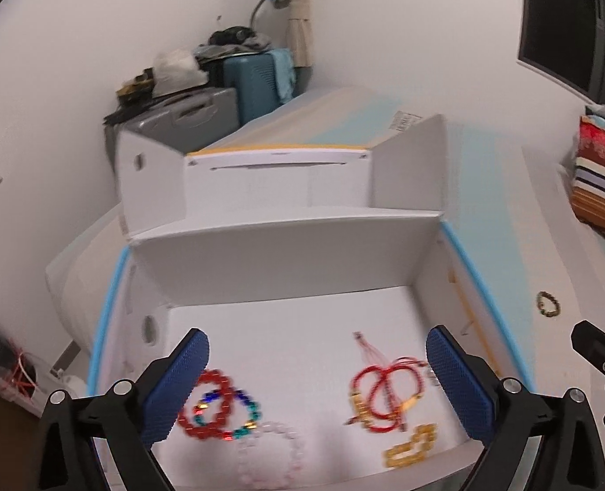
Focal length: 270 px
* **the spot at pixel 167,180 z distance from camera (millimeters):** 357
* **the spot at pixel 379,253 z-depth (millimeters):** 294
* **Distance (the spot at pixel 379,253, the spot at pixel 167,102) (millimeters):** 793
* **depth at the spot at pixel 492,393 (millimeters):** 57
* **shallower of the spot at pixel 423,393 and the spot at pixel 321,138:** spot at pixel 423,393
